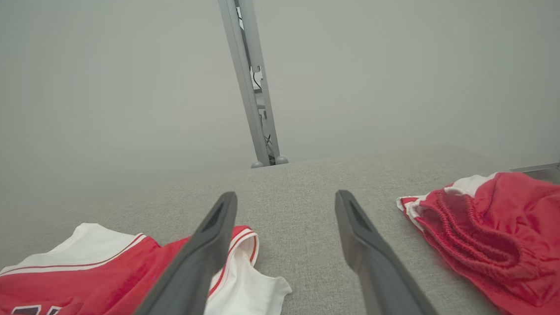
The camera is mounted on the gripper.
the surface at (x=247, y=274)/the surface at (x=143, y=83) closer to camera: The surface at (x=247, y=274)
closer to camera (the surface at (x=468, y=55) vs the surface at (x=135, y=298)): The surface at (x=135, y=298)
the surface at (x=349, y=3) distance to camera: 23.0in
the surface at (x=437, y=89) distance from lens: 26.2in
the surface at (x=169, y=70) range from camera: 25.1in
